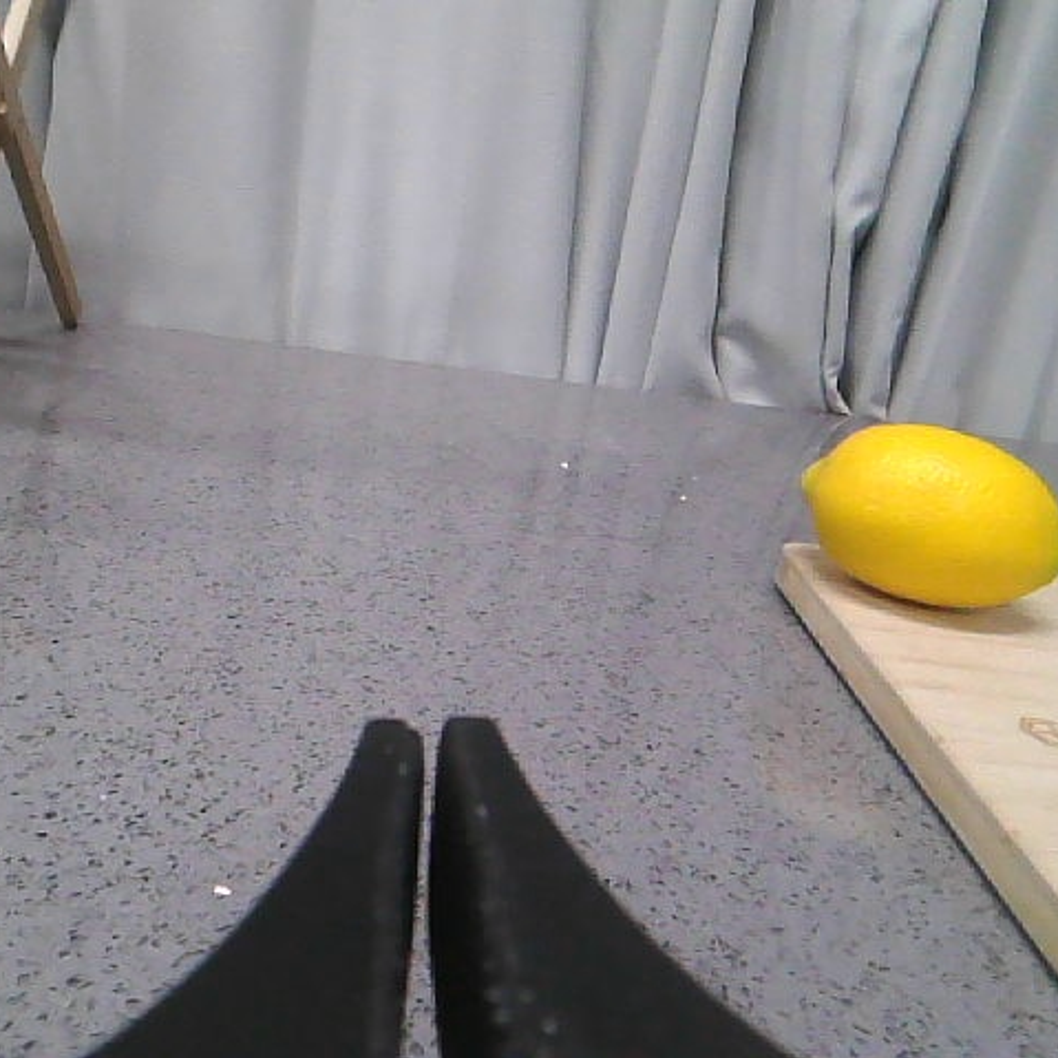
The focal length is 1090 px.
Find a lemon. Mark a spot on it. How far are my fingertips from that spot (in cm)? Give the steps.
Where the fingertips would meet: at (428, 795), depth ≈ 11.6 cm
Lemon: at (928, 513), depth ≈ 37.5 cm
Ahead = object depth - fingertip depth = 37.5 - 11.6 = 25.9 cm
Right of the fingertips ≈ 17.1 cm
Down from the fingertips ≈ -2.3 cm
Total distance = sqrt(ahead^2 + right^2 + down^2) = sqrt(25.9^2 + 17.1^2 + (-2.3)^2) = 31.1 cm
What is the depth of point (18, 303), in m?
0.751
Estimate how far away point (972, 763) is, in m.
0.303
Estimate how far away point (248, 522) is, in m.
0.449
